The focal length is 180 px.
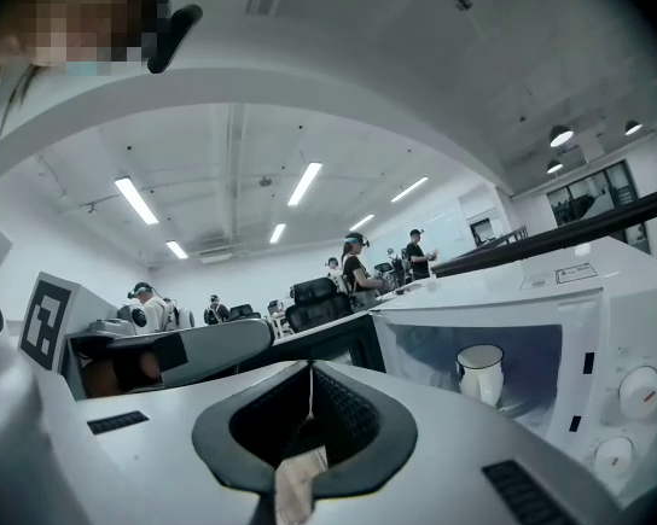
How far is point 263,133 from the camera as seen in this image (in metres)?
2.499

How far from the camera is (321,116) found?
2.509 meters

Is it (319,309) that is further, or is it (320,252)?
(320,252)

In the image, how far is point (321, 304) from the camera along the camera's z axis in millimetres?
1313

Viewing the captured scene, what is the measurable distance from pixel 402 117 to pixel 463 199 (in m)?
4.397

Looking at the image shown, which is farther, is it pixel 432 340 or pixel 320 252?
pixel 320 252

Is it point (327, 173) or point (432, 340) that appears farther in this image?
point (327, 173)

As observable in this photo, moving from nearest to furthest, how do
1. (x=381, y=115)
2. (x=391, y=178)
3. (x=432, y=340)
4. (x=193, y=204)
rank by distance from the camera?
1. (x=432, y=340)
2. (x=381, y=115)
3. (x=193, y=204)
4. (x=391, y=178)

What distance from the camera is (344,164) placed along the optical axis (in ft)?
12.952

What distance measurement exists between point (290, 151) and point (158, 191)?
2563 mm

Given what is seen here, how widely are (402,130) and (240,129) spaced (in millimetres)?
2071

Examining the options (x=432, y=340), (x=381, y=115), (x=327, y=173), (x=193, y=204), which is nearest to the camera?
(x=432, y=340)

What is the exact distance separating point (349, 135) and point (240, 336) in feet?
12.807

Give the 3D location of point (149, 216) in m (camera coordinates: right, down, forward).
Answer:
(-2.864, -0.777, 2.151)

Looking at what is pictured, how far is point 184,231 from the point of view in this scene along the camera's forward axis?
398.1cm

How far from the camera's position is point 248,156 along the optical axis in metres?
2.843

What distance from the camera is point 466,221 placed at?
415.8 cm

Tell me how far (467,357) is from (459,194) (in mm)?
5577

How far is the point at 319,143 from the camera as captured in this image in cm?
309.0

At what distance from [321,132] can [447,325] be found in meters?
3.550

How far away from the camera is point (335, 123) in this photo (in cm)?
272.5

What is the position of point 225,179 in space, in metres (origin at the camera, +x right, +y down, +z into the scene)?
(-1.853, -1.537, 2.888)

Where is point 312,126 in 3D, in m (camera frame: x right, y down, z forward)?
(-0.244, -2.277, 2.657)
